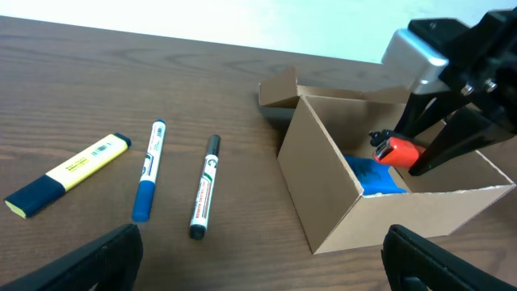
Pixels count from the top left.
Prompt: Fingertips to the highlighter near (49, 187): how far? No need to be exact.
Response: 23 centimeters

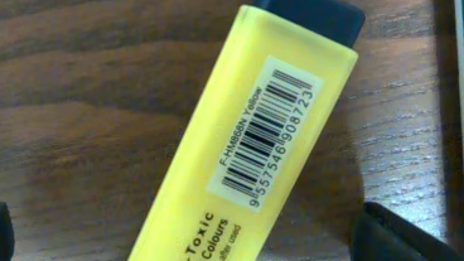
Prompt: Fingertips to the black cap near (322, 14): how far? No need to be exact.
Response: 6 centimeters

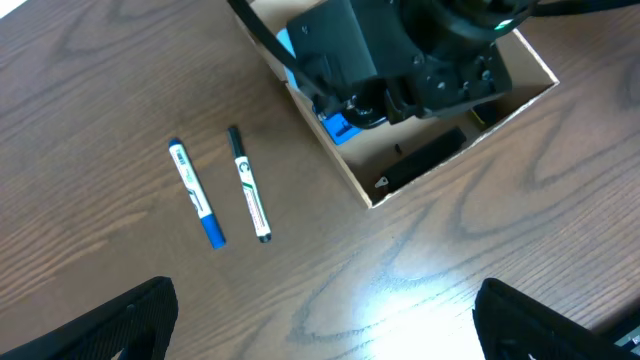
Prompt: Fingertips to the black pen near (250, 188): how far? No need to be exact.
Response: 28 centimeters

